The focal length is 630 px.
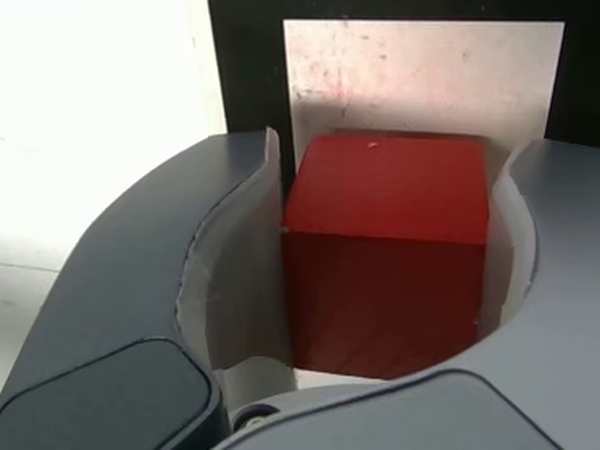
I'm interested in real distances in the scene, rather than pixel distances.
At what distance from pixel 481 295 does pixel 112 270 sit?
0.069m

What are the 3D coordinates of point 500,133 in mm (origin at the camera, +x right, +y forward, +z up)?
(48, 152, 22)

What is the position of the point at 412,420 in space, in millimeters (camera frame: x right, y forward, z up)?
(11, 61, -19)

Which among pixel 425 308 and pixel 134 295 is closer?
pixel 134 295

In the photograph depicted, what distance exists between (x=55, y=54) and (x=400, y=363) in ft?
0.388

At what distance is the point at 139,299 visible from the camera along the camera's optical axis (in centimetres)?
8.2

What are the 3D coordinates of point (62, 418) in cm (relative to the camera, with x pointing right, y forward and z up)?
(-2.6, 6.8, -2.1)

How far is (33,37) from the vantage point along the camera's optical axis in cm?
16.2

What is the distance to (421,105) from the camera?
0.496 feet

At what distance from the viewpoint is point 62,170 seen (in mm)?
190

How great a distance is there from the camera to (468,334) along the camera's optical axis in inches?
4.93

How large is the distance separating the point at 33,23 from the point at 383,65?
91 mm

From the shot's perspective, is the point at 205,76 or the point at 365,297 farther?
the point at 205,76

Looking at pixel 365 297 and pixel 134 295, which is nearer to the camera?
pixel 134 295

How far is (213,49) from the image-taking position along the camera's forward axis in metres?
0.153

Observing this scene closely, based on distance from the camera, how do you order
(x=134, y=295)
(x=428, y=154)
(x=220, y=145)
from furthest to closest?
(x=428, y=154), (x=220, y=145), (x=134, y=295)

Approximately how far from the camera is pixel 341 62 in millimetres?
149

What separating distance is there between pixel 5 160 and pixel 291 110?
9.6 cm

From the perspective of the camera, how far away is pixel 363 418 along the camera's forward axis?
0.204ft

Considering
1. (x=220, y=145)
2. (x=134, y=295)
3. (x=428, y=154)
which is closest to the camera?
(x=134, y=295)

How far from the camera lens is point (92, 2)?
152 mm

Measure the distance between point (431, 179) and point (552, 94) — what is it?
0.124 feet
